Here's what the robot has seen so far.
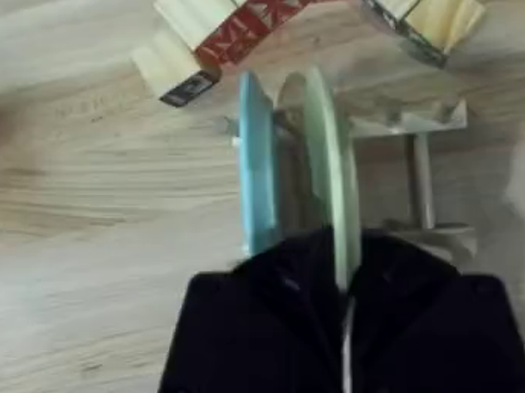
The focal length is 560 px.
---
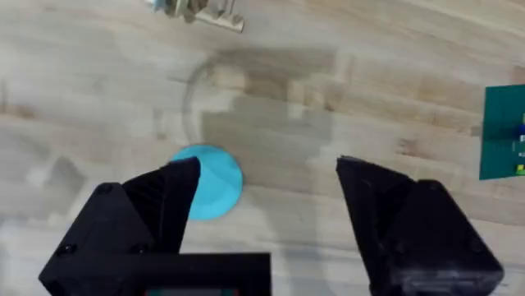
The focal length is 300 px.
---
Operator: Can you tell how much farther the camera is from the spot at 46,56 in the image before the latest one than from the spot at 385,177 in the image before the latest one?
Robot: About 0.053 metres further away.
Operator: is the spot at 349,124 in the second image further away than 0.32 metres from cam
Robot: Yep.
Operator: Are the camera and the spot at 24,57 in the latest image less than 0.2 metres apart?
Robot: Nope.
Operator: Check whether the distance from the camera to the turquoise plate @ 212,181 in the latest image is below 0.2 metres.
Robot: Nope.
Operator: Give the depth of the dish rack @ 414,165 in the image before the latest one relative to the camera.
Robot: It's 0.298 metres away.
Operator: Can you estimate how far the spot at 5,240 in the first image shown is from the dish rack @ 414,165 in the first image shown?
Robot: Just about 0.251 metres.
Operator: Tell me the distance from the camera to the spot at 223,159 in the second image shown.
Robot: About 0.441 metres from the camera.
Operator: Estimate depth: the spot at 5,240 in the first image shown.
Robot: Around 0.365 metres.
